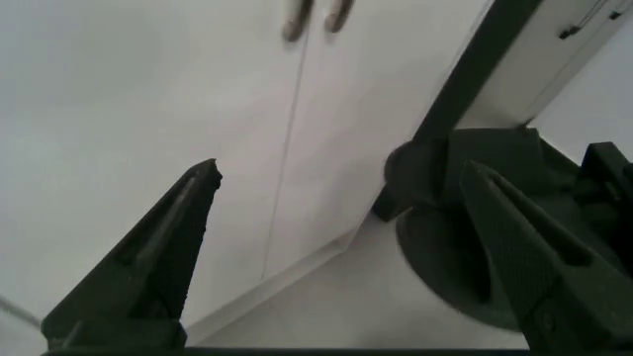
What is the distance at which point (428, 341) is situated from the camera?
28.71 inches

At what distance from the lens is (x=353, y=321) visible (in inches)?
28.94

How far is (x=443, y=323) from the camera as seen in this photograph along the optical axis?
75.9 cm

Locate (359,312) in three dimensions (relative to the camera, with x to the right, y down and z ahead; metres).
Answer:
(0.109, 0.302, 0.751)

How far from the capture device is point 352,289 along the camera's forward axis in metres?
0.789

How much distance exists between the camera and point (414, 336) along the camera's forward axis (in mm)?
731

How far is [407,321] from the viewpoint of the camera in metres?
0.754

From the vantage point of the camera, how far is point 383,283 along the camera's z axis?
2.667ft

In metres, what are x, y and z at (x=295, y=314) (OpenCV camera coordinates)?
(-0.039, 0.294, 0.721)

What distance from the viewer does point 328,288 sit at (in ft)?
2.544

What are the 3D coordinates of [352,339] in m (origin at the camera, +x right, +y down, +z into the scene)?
(0.087, 0.344, 0.708)

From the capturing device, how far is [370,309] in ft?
2.497
